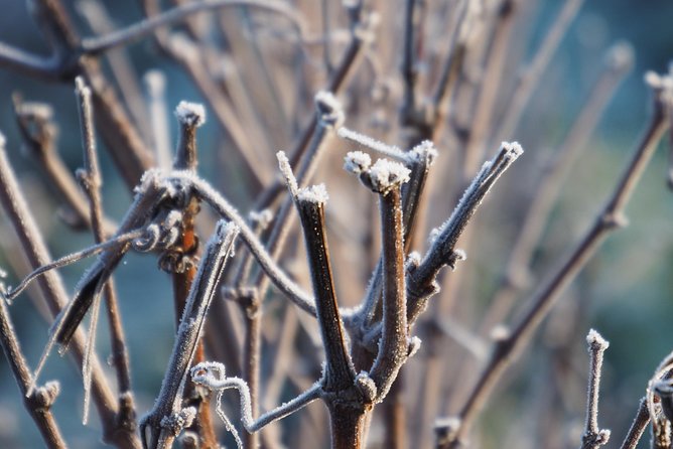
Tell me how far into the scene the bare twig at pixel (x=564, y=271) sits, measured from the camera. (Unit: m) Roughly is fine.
Looks like 0.44 m.
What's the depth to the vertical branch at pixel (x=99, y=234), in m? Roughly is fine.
0.35 m, roughly.
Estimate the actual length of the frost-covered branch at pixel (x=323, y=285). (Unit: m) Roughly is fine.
Around 0.05 m, longest side.
